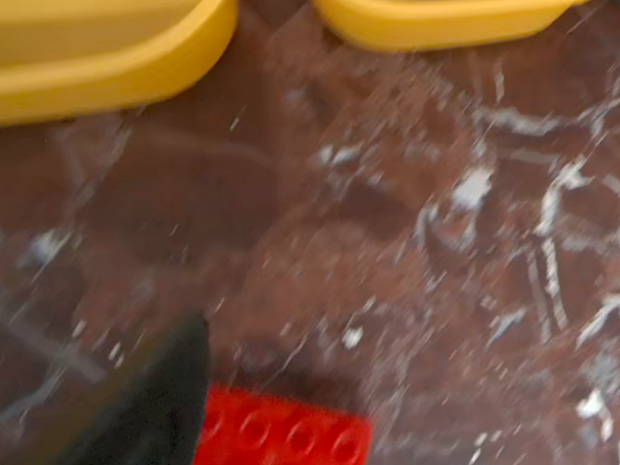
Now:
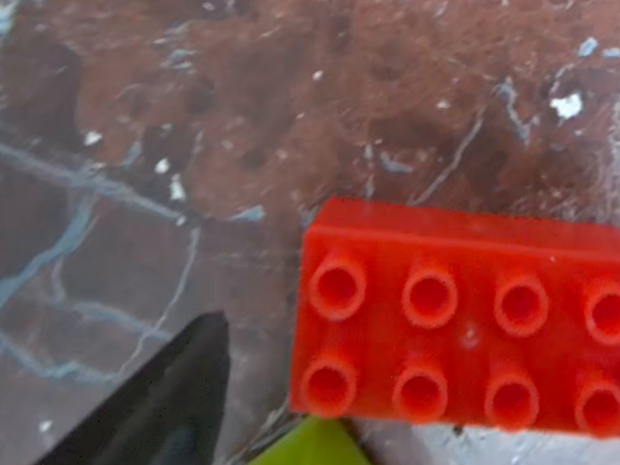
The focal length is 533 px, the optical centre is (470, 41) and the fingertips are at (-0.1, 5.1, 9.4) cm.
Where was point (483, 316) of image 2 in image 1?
[277, 446]
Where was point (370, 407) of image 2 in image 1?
out of view
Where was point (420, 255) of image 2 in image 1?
[253, 412]
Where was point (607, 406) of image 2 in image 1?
out of view
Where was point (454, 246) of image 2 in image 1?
[272, 409]
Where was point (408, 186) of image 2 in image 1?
[256, 378]
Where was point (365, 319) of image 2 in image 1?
[215, 444]
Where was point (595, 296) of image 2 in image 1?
[339, 439]
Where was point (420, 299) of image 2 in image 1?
[246, 434]
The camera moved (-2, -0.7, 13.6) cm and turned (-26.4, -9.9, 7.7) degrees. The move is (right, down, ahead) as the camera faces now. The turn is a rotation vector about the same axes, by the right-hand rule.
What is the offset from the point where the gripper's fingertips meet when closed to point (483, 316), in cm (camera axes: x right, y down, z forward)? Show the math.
In image 1: (277, 446)
Lens distortion: small, but non-square pixels can throw off triangulation
Estimated depth ≈ 9.7 cm
Right of the camera ≈ 0.2 cm
Down from the camera ≈ 4.7 cm
From the fingertips = (right, down, depth) - fingertips = (0.2, 4.7, 9.7) - (-0.1, 5.1, 9.4) = (0.3, -0.4, 0.3) cm
Would closing now pinch that exact spot? yes
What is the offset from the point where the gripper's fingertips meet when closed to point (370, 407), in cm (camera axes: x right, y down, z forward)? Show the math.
In image 1: out of view, so can't triangulate
Estimated depth ≈ 9.7 cm
Right of the camera ≈ -1.8 cm
Down from the camera ≈ 6.2 cm
From the fingertips = (right, down, depth) - fingertips = (-1.8, 6.2, 9.7) - (-0.1, 5.1, 9.4) = (-1.7, 1.1, 0.3) cm
Would closing now pinch that exact spot? maybe
